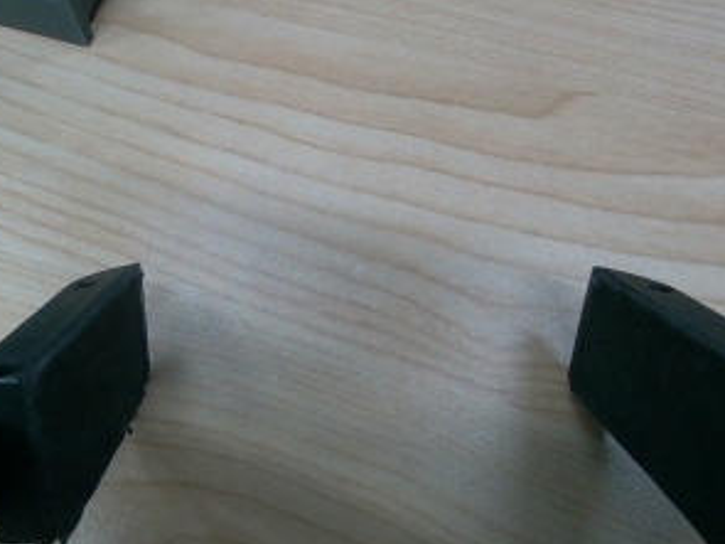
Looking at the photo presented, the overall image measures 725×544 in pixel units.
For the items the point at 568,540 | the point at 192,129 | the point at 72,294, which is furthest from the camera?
the point at 192,129

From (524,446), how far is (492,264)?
0.037 metres

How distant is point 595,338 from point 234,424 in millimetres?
63

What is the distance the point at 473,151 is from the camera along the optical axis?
13.0 cm

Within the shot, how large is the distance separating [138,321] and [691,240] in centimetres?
11.6

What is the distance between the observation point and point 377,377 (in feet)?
0.337

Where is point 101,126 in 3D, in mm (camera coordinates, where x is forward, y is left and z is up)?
(126, 64, 36)

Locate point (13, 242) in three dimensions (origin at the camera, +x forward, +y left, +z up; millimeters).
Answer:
(109, 76, 6)

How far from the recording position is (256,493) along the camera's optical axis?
9.1 cm

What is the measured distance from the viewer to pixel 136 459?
0.092m

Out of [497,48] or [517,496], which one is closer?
[517,496]

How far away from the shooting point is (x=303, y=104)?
0.133m

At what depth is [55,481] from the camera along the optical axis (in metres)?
0.059

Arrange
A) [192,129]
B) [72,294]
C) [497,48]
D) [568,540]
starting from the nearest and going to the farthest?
[72,294] < [568,540] < [192,129] < [497,48]

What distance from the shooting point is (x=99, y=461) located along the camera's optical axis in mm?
70

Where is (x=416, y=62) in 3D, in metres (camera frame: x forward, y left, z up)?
(0.143, -0.014, 0.055)

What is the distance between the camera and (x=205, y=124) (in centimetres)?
12.8

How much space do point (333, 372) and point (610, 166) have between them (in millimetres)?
83

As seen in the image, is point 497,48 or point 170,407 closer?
point 170,407

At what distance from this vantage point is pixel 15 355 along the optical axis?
0.057 metres

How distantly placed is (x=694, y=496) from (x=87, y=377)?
79mm

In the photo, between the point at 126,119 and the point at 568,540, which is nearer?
the point at 568,540
